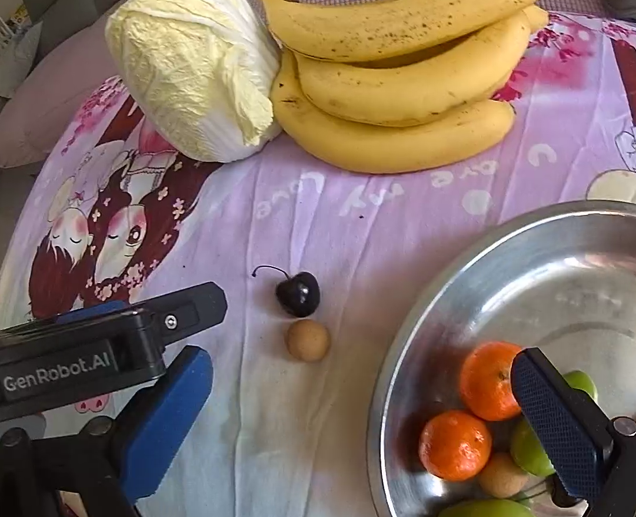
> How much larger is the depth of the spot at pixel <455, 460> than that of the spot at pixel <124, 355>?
5.6 cm.
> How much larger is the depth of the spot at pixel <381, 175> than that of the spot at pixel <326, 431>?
5.1 cm.
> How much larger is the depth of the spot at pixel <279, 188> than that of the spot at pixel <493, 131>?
5.8 cm.
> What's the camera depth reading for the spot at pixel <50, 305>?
34.9 cm.
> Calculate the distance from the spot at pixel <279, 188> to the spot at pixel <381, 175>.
7.7 cm.
